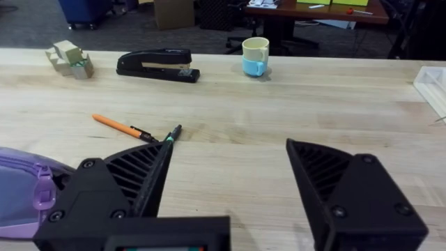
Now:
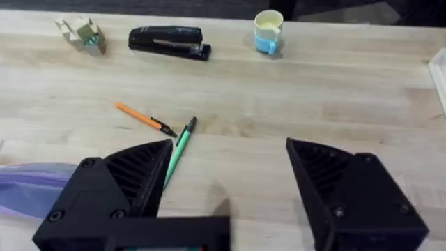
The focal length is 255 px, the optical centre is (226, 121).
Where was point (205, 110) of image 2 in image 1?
[192, 121]
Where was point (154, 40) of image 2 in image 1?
[143, 63]
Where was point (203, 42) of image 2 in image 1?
[192, 67]
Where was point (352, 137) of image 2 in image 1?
[353, 142]
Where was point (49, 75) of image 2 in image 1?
[27, 94]
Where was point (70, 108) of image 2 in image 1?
[41, 120]
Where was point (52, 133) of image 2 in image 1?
[12, 143]
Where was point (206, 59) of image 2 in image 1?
[194, 81]
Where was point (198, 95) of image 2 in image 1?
[185, 108]
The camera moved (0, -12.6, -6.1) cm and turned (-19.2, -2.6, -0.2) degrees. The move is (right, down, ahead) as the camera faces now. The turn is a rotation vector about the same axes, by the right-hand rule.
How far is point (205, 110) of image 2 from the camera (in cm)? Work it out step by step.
In image 1: (192, 121)
Lens distortion: small
Corrected for the turn = (192, 121) rotated by (19.2, 2.6, 0.2) degrees = (202, 32)
Parallax in y = 32 - 110 = -78 px
Pixels from centre = 32 - 121 = -89 px
Depth = (focal length · move down - pixels from centre · move ahead) / parallax = (255 · (-12.6) - (-89) · (-6.1)) / (-78) = (-3213 - 542.9) / (-78) = -3755.9 / (-78) = 48.2 cm
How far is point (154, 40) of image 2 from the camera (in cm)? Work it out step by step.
In image 1: (143, 63)
Lens distortion: small
Corrected for the turn = (143, 63) rotated by (19.2, 2.6, 0.2) degrees = (145, -37)
Parallax in y = -37 - 40 = -77 px
Pixels from centre = -37 - 121 = -158 px
Depth = (focal length · move down - pixels from centre · move ahead) / parallax = (255 · (-12.6) - (-158) · (-6.1)) / (-77) = (-3213 - 963.8) / (-77) = -4176.8 / (-77) = 54.2 cm
